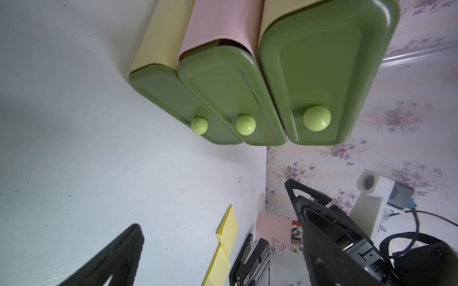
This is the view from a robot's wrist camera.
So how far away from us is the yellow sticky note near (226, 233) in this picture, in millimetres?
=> Roughly 370 millimetres.
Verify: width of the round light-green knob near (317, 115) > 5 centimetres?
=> No.
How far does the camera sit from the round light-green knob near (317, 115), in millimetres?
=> Roughly 147 millimetres.
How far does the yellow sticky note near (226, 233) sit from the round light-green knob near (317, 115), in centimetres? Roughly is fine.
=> Roughly 33 centimetres.
